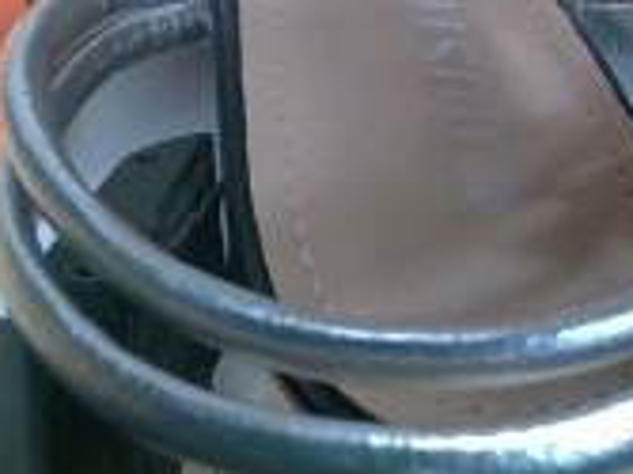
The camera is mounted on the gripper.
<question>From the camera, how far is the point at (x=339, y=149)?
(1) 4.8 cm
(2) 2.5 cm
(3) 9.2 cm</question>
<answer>3</answer>
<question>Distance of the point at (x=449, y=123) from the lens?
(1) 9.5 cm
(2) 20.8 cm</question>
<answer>1</answer>
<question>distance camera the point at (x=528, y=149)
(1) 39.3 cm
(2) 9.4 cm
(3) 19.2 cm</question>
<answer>2</answer>
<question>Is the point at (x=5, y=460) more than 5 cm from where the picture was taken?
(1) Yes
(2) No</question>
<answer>1</answer>
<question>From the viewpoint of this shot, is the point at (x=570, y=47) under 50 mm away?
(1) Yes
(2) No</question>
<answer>2</answer>
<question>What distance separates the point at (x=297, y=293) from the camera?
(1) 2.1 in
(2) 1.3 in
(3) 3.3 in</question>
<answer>3</answer>
